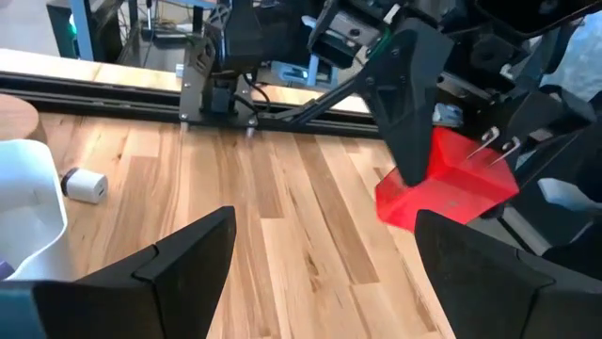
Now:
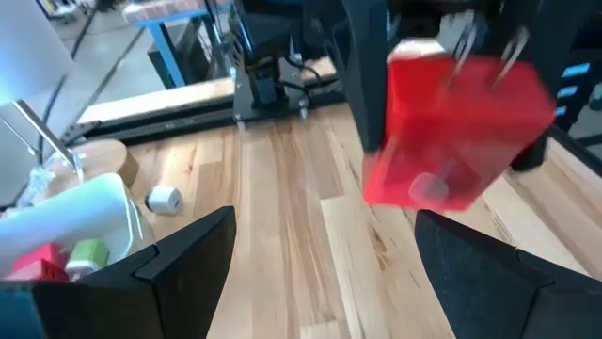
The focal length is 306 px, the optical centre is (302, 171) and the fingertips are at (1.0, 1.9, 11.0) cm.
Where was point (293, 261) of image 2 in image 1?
[231, 274]
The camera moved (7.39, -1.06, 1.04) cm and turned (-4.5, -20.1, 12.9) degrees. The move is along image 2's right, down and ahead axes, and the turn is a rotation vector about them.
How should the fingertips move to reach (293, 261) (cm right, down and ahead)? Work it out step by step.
In image 1: (231, 274)
Lens distortion: small
With the camera's turn undone = (231, 274) rotated by (4.5, 20.1, -12.9) degrees = (361, 248)
Parallax in x = 361 - 293 = 68 px
Pixels from centre = 361 - 302 = 59 px
Depth = (focal length * move right - pixels from centre * move ahead) / parallax = (306 * 7.39 - 59 * 1.04) / 68 = (2261.34 - 61.36) / 68 = 2199.98 / 68 = 32.4 cm
Right of the camera = (x - centre x) * depth / focal length = (293 - 302) * 32.4 / 306 = -1.0 cm
Down from the camera = (y - centre y) * depth / focal length = (261 - 171) * 32.4 / 306 = 9.5 cm
From the fingertips = (right, down, depth) - fingertips = (-1.0, 9.5, 32.4) - (1.0, 1.9, 11.0) = (-2.0, 7.6, 21.4) cm
Between the fingers? no
